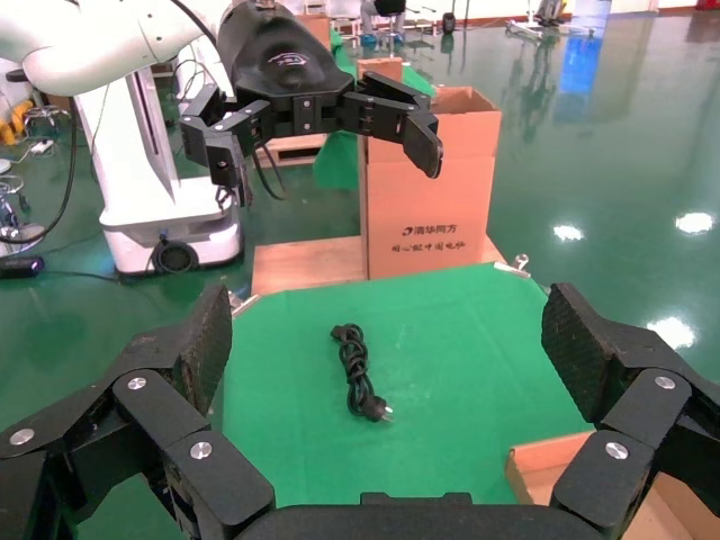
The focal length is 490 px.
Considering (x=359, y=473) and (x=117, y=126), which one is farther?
(x=117, y=126)

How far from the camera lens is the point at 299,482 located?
0.632 m

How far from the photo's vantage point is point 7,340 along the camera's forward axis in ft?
6.277

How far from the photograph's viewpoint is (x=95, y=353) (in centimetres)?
183.1

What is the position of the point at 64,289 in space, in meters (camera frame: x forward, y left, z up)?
(2.173, 1.319, -0.089)

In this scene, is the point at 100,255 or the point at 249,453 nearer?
the point at 249,453

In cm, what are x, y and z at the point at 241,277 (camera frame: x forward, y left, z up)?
(217.0, 52.5, -3.3)

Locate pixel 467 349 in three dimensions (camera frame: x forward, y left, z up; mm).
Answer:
(833, -182, -135)

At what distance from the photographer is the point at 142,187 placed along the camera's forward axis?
6.776 feet

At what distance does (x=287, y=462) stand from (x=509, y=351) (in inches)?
15.94

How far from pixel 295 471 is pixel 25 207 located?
2.921 meters

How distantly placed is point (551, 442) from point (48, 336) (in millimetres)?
1962

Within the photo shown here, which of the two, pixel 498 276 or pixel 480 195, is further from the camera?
pixel 480 195

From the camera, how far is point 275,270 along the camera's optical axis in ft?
6.935

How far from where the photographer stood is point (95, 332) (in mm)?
1928

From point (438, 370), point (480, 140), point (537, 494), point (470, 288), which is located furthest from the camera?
point (480, 140)

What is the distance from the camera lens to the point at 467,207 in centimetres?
140.0

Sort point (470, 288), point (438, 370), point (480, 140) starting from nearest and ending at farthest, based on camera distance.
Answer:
point (438, 370) < point (470, 288) < point (480, 140)

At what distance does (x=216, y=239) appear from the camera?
219.8cm

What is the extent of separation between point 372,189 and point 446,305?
54.6 centimetres

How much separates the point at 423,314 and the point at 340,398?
9.86 inches

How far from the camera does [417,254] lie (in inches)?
59.56

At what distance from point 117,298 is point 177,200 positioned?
19.55 inches
